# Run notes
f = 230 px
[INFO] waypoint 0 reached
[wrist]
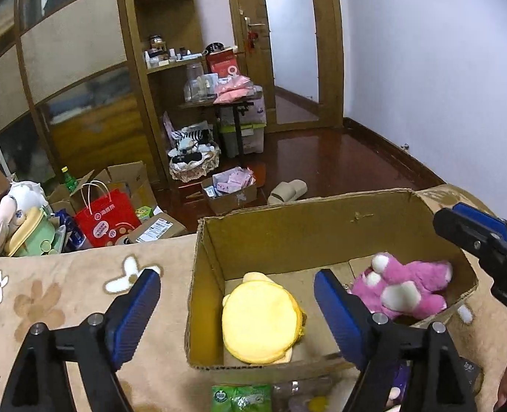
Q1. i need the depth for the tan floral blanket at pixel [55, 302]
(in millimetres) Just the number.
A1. 241

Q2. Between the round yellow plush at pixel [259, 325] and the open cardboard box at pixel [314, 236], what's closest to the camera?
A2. round yellow plush

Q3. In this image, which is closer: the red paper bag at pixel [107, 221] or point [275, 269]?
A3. point [275, 269]

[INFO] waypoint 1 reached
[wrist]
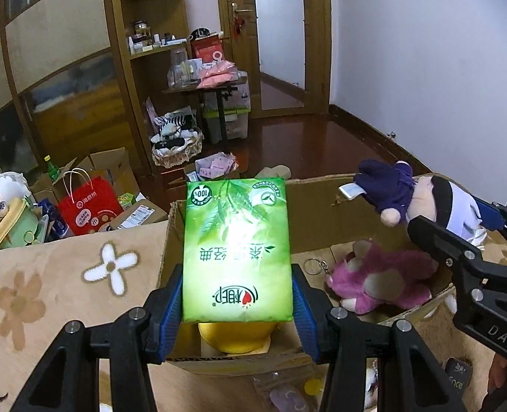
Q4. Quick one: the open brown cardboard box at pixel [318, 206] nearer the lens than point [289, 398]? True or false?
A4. false

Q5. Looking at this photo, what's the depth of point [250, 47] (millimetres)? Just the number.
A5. 1410

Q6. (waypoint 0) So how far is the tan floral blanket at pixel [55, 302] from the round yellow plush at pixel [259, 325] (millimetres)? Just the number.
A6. 335

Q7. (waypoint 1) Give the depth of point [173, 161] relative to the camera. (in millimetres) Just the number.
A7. 1052

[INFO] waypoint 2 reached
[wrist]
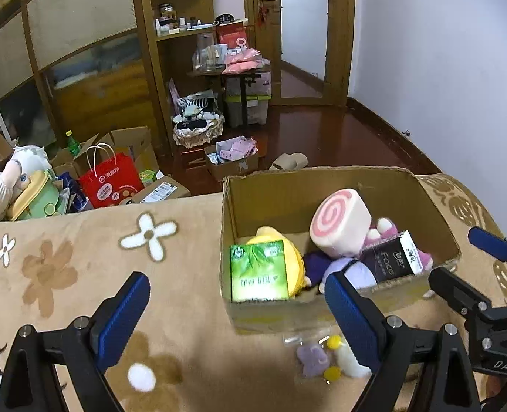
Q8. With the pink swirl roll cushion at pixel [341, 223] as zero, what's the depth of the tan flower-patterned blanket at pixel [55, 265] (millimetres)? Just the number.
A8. 41

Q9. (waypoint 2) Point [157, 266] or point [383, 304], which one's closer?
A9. point [383, 304]

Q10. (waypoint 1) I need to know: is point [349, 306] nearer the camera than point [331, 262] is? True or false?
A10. true

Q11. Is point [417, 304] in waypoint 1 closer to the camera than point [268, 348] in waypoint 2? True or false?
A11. true

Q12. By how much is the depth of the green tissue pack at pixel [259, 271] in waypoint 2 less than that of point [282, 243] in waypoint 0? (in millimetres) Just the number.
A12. 45

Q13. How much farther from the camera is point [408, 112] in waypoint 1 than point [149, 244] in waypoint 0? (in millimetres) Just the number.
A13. 774

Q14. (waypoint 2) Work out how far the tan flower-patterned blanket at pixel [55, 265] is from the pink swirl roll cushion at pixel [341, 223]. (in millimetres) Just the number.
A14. 437

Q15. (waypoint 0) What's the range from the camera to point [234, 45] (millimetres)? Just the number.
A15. 1345

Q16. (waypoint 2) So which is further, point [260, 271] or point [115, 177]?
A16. point [115, 177]

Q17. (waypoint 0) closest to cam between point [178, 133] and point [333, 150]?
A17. point [178, 133]

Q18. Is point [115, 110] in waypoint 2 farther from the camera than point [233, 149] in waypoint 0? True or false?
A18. false

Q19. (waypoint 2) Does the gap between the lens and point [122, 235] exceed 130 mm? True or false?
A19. true

